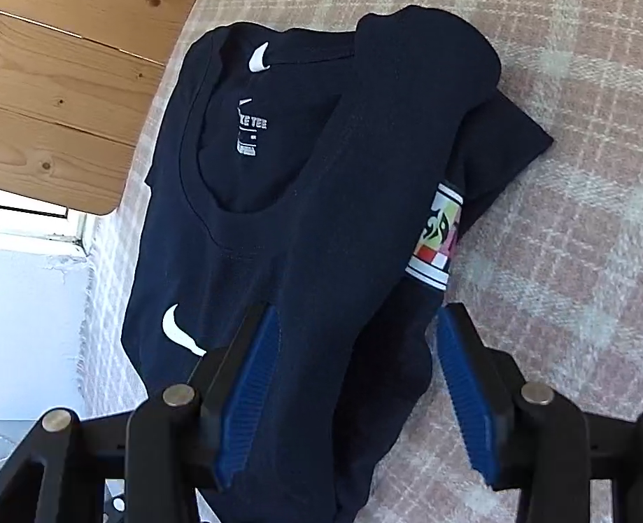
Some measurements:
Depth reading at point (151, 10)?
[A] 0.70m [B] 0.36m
[B]
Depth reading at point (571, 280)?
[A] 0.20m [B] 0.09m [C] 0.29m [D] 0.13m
[D]
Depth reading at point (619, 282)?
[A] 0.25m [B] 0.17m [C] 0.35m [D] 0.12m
[D]
